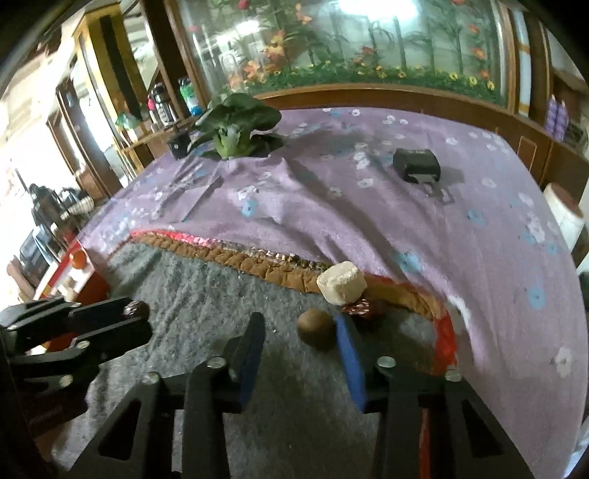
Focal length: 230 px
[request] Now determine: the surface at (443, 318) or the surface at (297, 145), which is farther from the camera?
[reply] surface at (297, 145)
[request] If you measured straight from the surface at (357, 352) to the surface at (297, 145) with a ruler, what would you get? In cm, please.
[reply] 33.6
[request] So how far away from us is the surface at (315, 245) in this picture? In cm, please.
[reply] 18.3
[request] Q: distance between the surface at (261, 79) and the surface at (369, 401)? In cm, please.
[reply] 144.1
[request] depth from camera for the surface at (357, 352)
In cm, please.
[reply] 8.4
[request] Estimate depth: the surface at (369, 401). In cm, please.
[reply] 6.3
